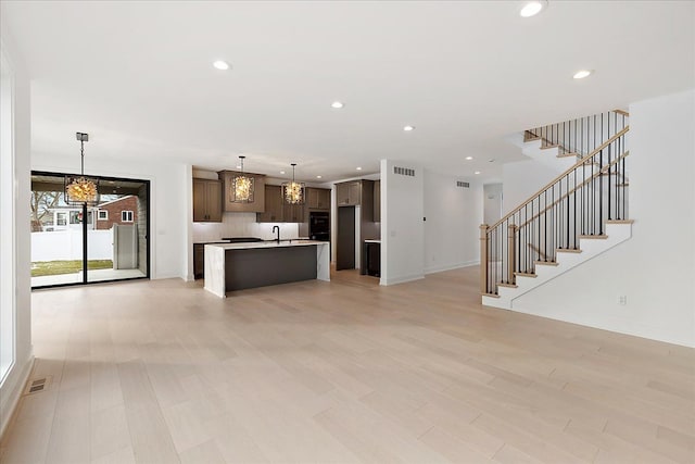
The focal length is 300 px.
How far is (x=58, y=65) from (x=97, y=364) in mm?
2821

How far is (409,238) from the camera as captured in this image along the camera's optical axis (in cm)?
750

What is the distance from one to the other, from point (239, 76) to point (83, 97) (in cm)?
203

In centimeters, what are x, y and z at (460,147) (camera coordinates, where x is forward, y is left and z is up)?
(586, -219, 163)

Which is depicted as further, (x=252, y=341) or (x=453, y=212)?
(x=453, y=212)

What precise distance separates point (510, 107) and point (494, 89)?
0.66 metres

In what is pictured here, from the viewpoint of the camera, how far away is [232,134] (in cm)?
491

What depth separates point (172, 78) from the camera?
3.03 metres

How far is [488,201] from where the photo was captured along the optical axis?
37.2ft

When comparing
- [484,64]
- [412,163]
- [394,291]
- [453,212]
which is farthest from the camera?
[453,212]

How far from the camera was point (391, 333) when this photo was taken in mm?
3816

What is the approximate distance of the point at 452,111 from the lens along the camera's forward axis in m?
3.95

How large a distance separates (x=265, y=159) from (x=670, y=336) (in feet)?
23.3

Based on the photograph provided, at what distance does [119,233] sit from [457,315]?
7685 mm

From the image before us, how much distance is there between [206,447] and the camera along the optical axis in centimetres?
184

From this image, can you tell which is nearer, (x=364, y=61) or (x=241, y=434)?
(x=241, y=434)

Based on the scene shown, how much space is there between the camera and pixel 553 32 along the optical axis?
2.30 m

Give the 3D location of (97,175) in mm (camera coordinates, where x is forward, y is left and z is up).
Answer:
(6875, 5659, 1277)

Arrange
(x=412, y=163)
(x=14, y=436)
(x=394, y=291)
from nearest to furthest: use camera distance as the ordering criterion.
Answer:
1. (x=14, y=436)
2. (x=394, y=291)
3. (x=412, y=163)

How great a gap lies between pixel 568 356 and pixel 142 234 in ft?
28.3

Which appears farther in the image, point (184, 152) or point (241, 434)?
point (184, 152)

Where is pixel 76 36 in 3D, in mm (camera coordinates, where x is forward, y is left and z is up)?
(2359, 2102, 1516)

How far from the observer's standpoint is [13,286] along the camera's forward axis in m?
2.31
